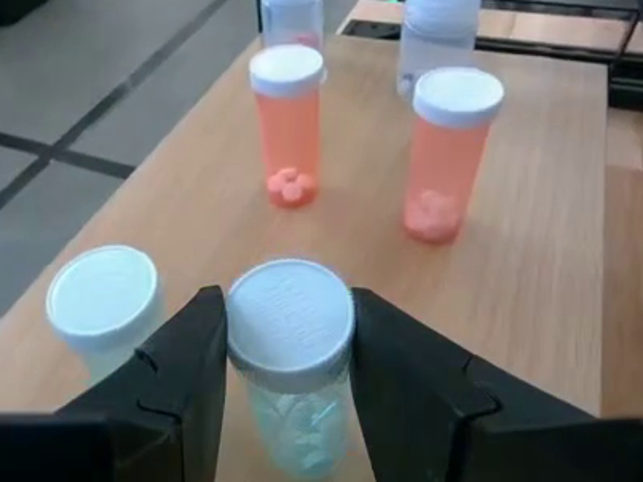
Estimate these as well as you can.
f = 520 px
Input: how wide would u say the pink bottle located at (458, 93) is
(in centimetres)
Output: 2.2 centimetres
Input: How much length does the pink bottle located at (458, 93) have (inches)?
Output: 2.5 inches
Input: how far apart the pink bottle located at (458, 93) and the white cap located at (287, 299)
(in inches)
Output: 4.0 inches
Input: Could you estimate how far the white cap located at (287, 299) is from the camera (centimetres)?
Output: 10.0 centimetres
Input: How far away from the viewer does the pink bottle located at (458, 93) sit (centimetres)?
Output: 16.1 centimetres
